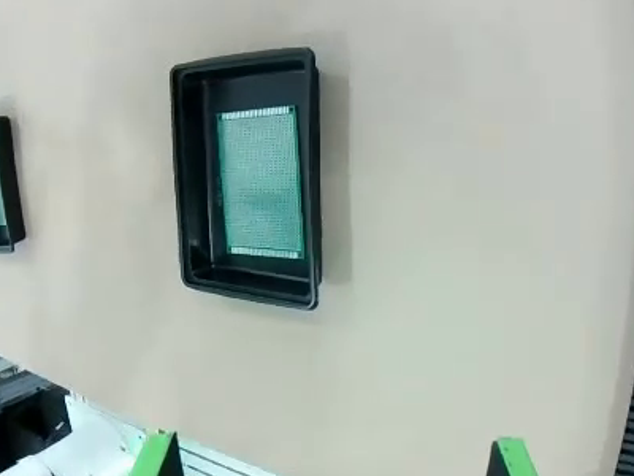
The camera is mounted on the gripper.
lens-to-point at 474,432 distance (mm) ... 392
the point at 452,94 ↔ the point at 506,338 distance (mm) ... 168
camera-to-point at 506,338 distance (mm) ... 368
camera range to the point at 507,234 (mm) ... 355
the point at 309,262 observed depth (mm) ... 411
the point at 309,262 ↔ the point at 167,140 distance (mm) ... 196
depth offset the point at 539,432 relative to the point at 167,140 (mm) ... -143
